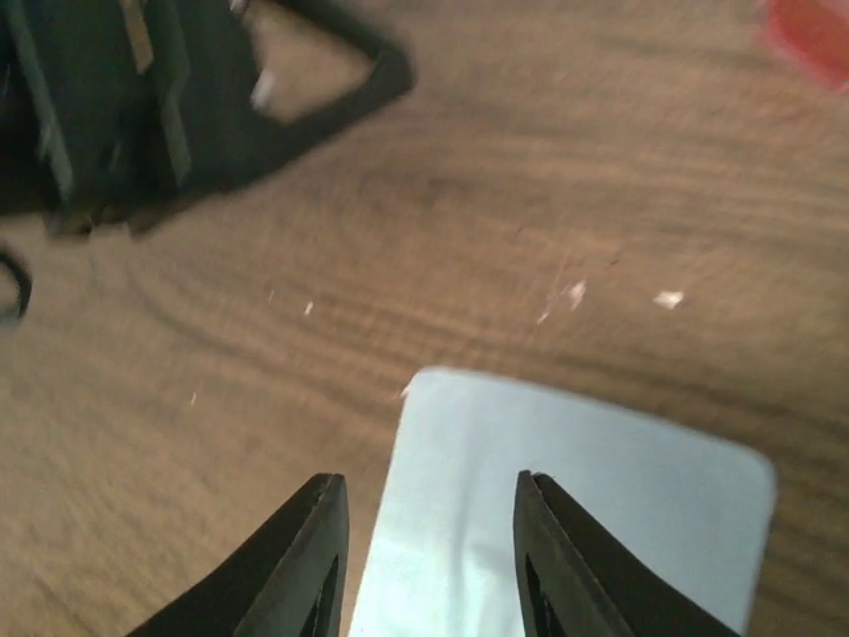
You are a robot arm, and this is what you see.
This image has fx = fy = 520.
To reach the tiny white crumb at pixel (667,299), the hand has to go right.
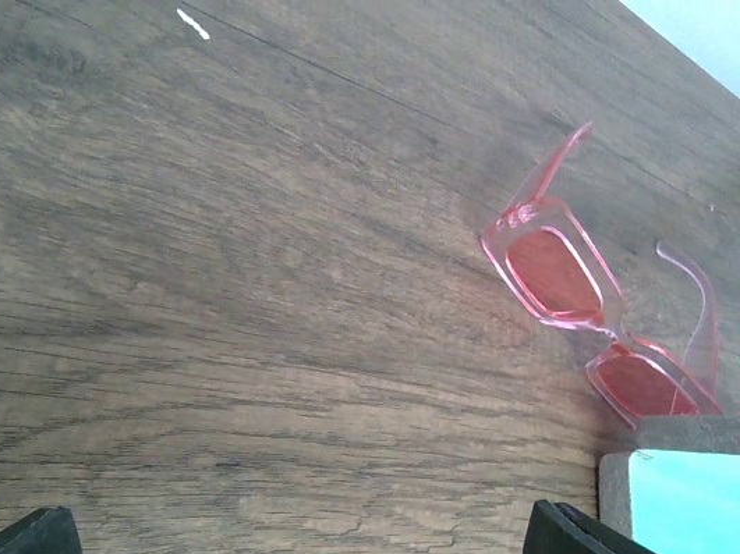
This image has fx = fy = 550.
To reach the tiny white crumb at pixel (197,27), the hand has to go left.
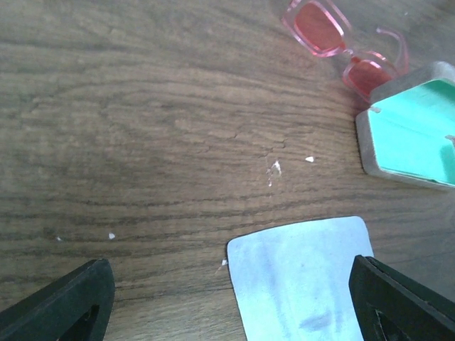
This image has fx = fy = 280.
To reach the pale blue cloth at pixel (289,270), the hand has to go right.
